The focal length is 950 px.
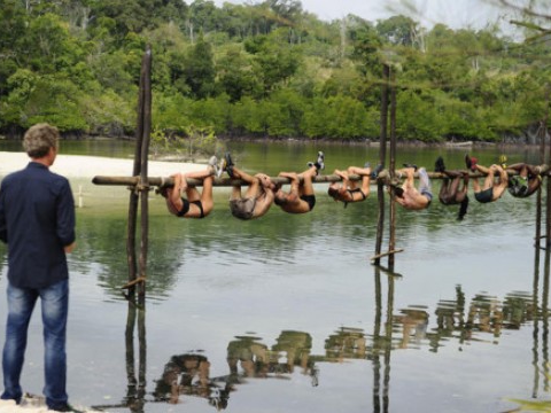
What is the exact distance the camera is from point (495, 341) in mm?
11520

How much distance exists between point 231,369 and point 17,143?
2354 inches

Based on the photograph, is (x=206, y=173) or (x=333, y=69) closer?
(x=333, y=69)

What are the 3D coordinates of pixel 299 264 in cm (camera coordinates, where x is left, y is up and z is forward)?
(-43, -105, 1717)

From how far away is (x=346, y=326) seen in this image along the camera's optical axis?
12.2 m

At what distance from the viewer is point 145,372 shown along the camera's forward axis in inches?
383

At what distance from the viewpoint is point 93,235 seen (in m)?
20.0

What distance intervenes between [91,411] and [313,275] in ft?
29.6

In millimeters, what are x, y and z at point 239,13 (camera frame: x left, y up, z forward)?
(167, 893, 4376)

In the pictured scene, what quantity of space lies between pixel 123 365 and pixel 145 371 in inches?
11.9

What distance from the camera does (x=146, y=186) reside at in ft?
40.2

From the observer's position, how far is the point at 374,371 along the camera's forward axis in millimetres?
9985

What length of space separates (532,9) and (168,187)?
8.79 m

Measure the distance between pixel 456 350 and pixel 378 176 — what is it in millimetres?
5334

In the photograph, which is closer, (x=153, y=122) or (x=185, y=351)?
(x=185, y=351)

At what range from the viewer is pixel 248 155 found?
60.4 metres

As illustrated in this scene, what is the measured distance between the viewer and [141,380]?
371 inches

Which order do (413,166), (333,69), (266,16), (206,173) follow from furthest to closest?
(413,166)
(206,173)
(333,69)
(266,16)

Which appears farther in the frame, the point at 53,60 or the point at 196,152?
the point at 53,60

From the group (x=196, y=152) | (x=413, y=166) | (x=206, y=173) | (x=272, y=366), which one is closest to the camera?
(x=272, y=366)

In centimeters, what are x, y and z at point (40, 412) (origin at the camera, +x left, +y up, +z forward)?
(158, -139, 639)

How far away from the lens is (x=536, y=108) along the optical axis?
441 cm

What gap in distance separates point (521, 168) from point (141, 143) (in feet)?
27.9
